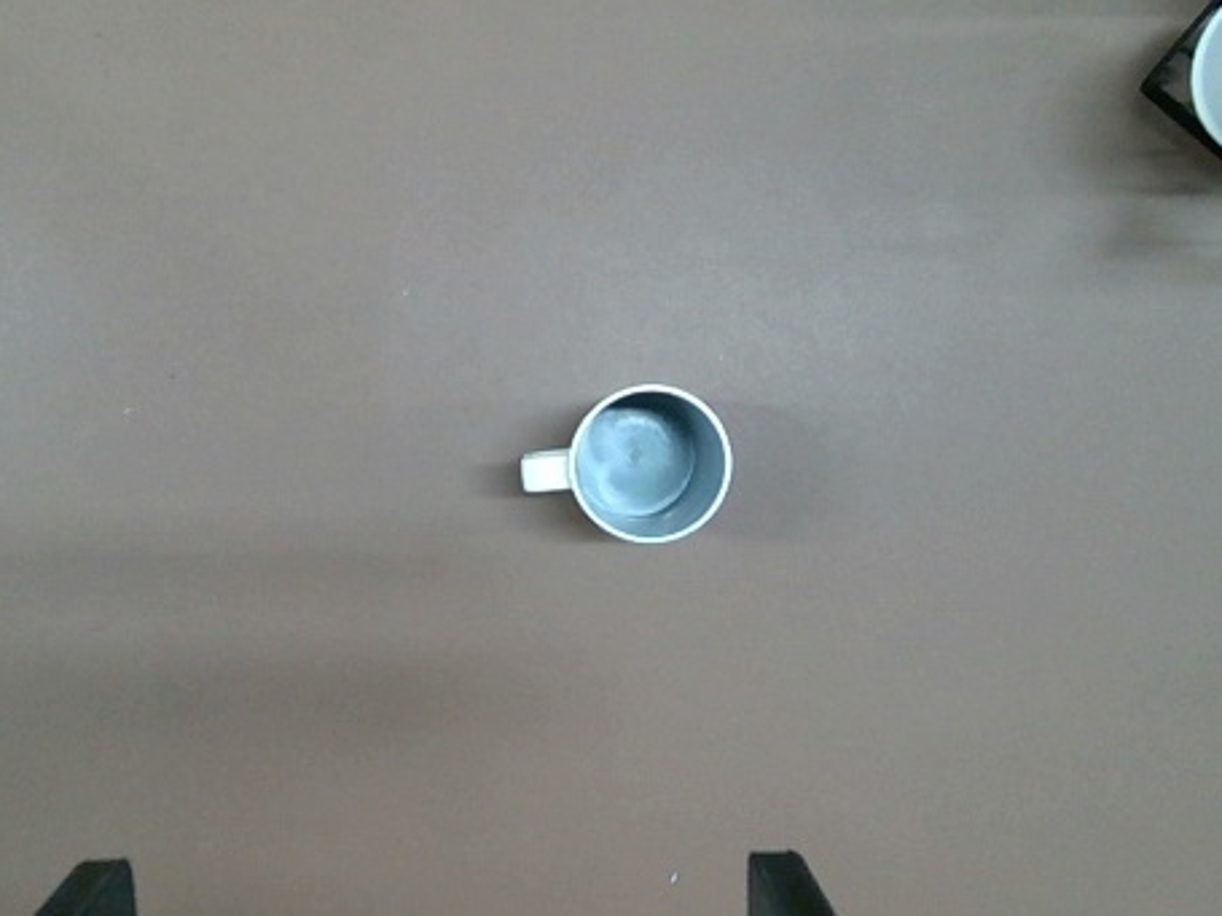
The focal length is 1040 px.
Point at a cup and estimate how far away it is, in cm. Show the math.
Pixel: (648, 463)
Edge pixels: (577, 427), (721, 500)
Apparent size = √((721 − 577)² + (500 − 427)²) = 161 px
Real size ≈ 9.8 cm
Distance = focal length × real size / apparent size = 1040 × 9.8 / 161 = 63.3 cm
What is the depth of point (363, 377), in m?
0.638
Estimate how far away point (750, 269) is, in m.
0.625
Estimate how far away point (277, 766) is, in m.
0.662
